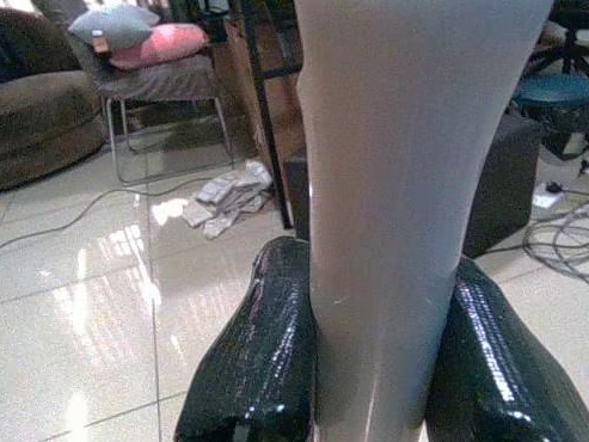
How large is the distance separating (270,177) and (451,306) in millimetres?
1412

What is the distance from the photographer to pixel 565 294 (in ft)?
3.280

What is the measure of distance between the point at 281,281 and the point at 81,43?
173.2 cm

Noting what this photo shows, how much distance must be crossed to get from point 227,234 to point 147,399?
0.559m

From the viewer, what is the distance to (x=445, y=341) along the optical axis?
0.071 m

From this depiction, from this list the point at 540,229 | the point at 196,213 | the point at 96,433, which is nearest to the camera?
the point at 96,433

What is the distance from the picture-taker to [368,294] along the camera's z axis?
0.062 meters

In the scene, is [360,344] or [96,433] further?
[96,433]

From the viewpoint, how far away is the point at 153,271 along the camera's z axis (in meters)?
1.319

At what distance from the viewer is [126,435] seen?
0.902 meters

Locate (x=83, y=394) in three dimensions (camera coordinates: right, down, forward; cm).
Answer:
(-42.3, 34.9, 100.0)

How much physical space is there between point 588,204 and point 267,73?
35.72 inches

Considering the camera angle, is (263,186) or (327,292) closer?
(327,292)

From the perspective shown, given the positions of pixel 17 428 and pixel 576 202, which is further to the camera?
pixel 576 202

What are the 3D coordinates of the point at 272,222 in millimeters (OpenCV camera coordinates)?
(-61, 6, 1438)

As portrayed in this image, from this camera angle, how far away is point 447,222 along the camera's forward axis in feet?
0.194

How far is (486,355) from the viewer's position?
0.062 metres

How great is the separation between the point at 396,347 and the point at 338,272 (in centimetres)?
1.5

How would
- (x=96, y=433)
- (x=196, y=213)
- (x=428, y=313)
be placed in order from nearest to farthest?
(x=428, y=313), (x=96, y=433), (x=196, y=213)

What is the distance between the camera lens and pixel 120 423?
0.926m

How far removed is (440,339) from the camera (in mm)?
71

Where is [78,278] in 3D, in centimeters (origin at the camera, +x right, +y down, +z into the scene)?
(-58.1, 15.7, 134.7)
